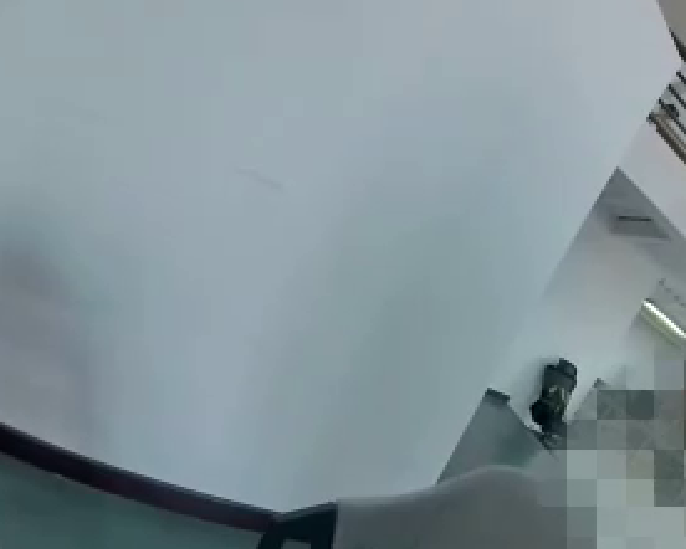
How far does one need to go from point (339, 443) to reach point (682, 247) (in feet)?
10.776

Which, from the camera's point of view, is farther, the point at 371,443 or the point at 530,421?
the point at 530,421

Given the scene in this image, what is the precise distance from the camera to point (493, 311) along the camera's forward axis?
41.25 inches

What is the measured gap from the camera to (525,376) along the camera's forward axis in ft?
11.904

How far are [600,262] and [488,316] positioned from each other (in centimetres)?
331.9

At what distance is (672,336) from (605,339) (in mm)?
1042

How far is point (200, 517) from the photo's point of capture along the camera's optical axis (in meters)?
1.129

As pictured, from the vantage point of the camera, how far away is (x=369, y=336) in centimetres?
106.6

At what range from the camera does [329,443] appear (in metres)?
1.110

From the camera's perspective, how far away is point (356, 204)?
1023mm

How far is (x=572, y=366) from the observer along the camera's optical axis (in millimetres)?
3453

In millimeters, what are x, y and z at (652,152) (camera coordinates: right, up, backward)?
(2086, 1104, -2259)

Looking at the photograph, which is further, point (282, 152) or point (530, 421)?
point (530, 421)

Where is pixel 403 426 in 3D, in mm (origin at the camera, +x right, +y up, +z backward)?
(166, -456, -1099)

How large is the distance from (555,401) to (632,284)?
66.10 inches

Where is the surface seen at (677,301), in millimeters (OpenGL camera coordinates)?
(3832, -11, -3364)

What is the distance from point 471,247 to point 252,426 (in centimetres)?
80.5

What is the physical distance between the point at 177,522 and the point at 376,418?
2.409 feet

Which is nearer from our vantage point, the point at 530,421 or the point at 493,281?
the point at 493,281

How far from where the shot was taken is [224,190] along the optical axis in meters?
1.028

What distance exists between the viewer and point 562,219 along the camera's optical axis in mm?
1007
